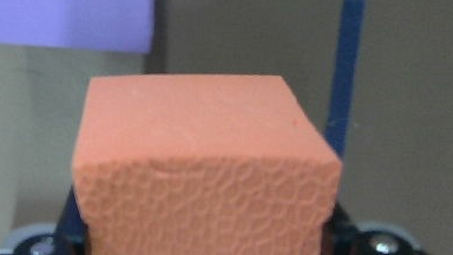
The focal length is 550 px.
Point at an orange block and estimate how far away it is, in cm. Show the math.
Position in the image: (207, 175)
Endpoints: (80, 209), (332, 209)
Apparent size = 332 - 80 = 252 px
Actual size: about 5.6 cm
Depth = focal length * actual size / apparent size = 550 * 5.6 / 252 = 12.2 cm
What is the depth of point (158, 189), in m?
0.120
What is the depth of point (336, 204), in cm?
12.6
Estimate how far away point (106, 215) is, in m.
0.121
